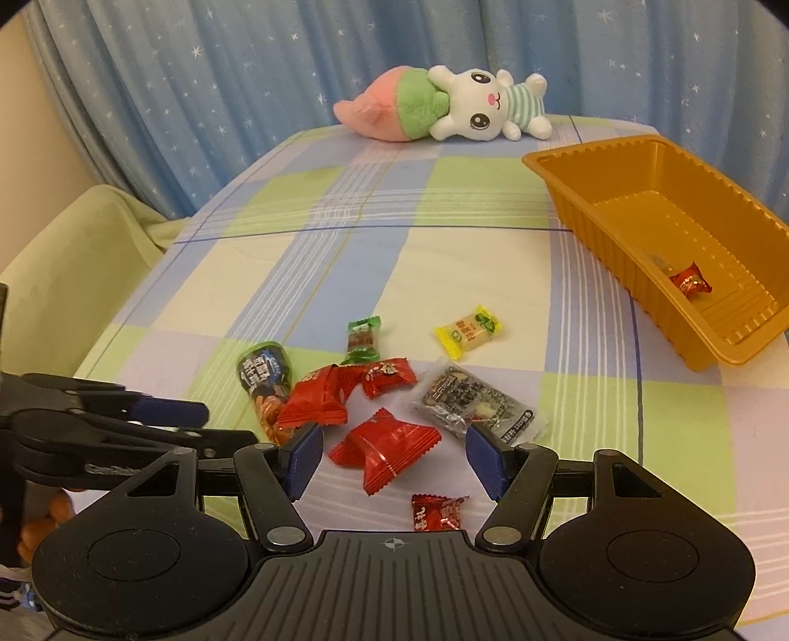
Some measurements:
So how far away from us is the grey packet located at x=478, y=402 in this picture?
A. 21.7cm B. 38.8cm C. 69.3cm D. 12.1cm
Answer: A
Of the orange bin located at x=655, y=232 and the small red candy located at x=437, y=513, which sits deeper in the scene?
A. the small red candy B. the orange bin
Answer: B
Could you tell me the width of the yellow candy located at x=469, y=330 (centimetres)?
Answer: 2.5cm
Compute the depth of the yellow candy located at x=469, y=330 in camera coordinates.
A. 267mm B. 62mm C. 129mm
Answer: A
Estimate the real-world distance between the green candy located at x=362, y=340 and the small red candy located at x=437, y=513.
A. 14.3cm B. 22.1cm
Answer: A
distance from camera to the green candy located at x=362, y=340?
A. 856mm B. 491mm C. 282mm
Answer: C
